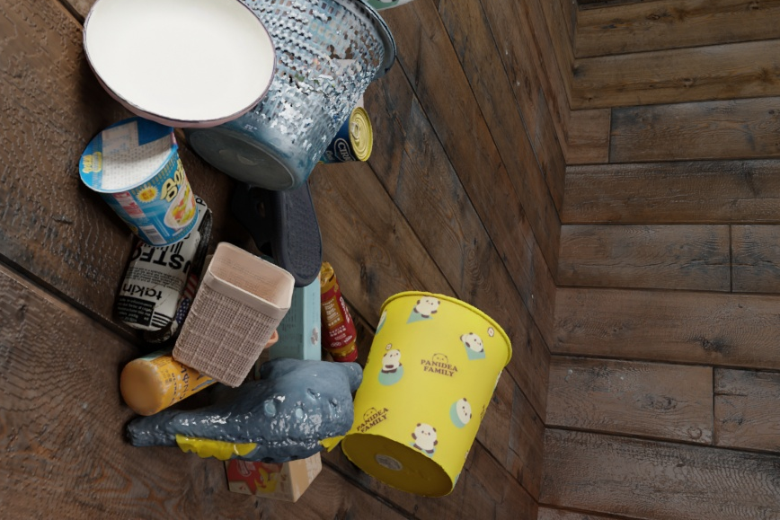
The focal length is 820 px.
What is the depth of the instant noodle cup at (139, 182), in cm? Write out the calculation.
Edge pixels: (99, 133), (196, 226)
Physical size ≈ 13.4 cm
Size in pixels = √((196 - 99)² + (226 - 133)²) = 134 px
Depth = focal length × physical size / size in pixels = 820 × 13.4 / 134 = 82.0 cm
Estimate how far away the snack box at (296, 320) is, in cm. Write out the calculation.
Edge pixels: (316, 260), (256, 377)
Physical size ≈ 17.3 cm
Size in pixels = √((316 - 256)² + (377 - 260)²) = 131 px
Depth = focal length × physical size / size in pixels = 820 × 17.3 / 131 = 108.3 cm
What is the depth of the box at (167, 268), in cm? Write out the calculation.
Edge pixels: (199, 196), (146, 341)
Physical size ≈ 16.6 cm
Size in pixels = √((199 - 146)² + (341 - 196)²) = 154 px
Depth = focal length × physical size / size in pixels = 820 × 16.6 / 154 = 88.4 cm
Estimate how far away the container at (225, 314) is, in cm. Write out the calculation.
Edge pixels: (261, 258), (204, 375)
Physical size ≈ 13.4 cm
Size in pixels = √((261 - 204)² + (375 - 258)²) = 130 px
Depth = focal length × physical size / size in pixels = 820 × 13.4 / 130 = 84.5 cm
